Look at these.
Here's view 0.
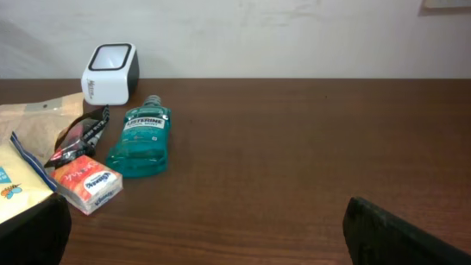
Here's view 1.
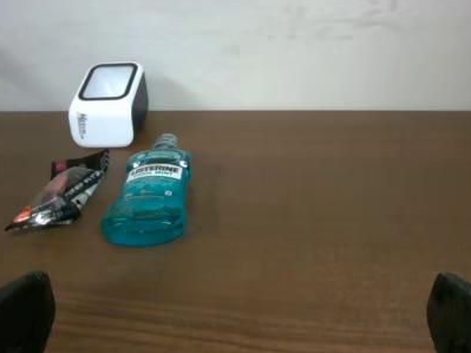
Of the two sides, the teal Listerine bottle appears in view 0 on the left.
